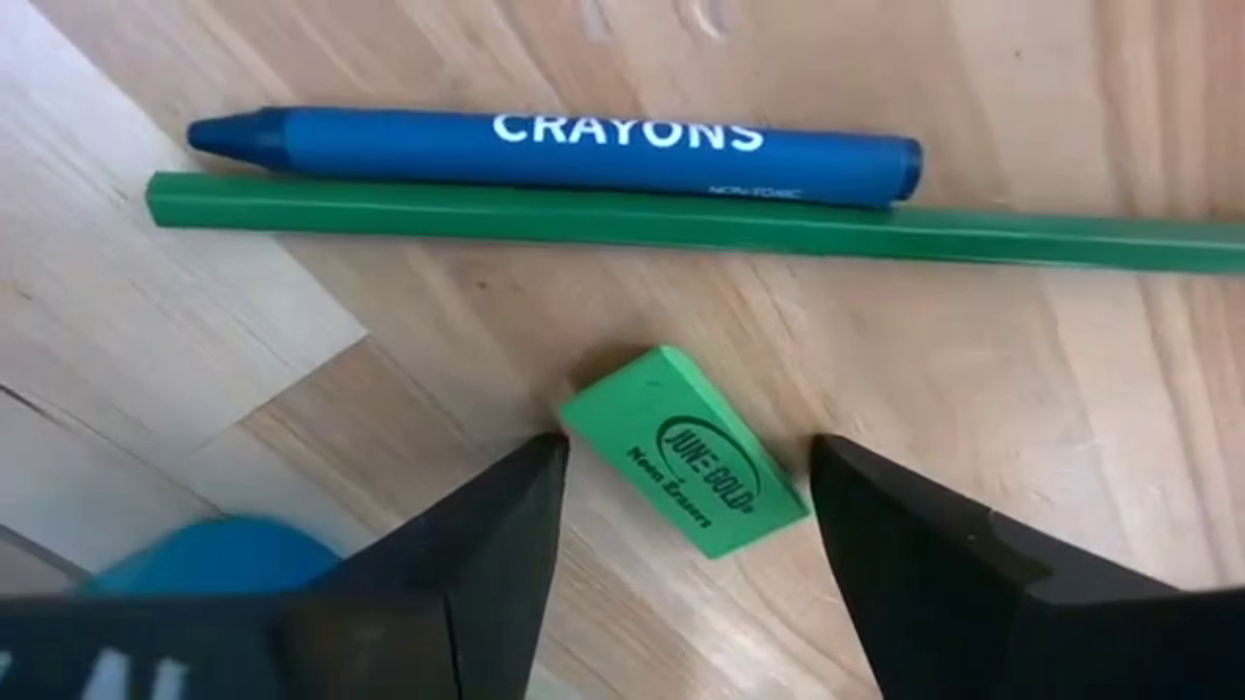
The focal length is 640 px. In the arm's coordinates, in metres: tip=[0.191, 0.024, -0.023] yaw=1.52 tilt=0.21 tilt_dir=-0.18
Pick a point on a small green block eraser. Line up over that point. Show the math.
Small green block eraser: pixel (679, 477)
Where the gripper would land: (693, 459)
Offset right in the image ~ -0.003 m
Offset up in the image ~ 0.004 m
Image right, in the arm's axes = (cos(yaw), sin(yaw)) = (cos(1.52), sin(1.52)) = (0.051, 0.999)
Image up, in the arm's axes = (-sin(yaw), cos(yaw)) = (-0.999, 0.051)
Move = offset right * image right + offset up * image up = -0.003 * (0.051, 0.999) + 0.004 * (-0.999, 0.051) = (-0.004, -0.003) m
Goal = tip + move = (0.191, 0.024) + (-0.004, -0.003) = (0.187, 0.021) m
Length of the move = sqrt((-0.004)**2 + (-0.003)**2) = 0.005 m
Already lined up (within 0.02 m)? 0.005 < 0.02, so yes
